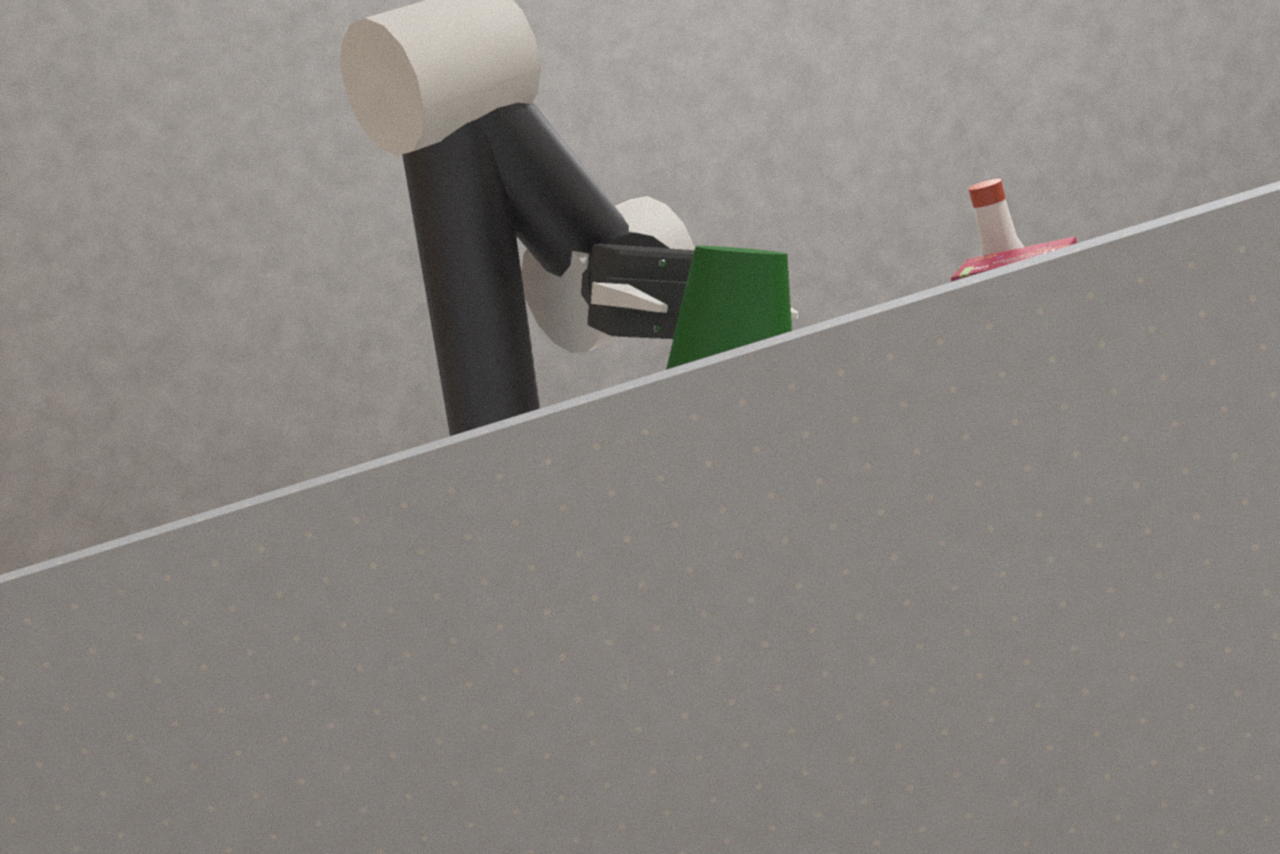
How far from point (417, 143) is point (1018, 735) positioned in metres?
0.549

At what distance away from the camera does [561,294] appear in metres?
1.237

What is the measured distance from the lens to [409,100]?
3.550ft

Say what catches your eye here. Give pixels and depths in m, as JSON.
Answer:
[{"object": "cup", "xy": [731, 302], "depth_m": 0.961}]

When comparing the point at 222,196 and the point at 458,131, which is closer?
the point at 458,131

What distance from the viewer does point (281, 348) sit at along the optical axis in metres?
4.271

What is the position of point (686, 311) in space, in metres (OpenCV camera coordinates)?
(0.028, -0.070, 0.980)

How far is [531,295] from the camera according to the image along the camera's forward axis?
1.268 m

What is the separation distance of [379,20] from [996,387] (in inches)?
19.00

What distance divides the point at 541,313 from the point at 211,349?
315.9 centimetres

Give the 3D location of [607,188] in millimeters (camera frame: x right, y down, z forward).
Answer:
(-87, -636, 4308)

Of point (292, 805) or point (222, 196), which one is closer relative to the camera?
point (292, 805)

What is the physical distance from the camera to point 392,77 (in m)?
1.086

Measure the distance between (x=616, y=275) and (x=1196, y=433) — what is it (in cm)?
38.5

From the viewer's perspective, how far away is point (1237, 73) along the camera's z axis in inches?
177.01

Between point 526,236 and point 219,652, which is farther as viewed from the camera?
point 526,236

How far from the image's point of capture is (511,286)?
1187 millimetres

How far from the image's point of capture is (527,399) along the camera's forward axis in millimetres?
1231
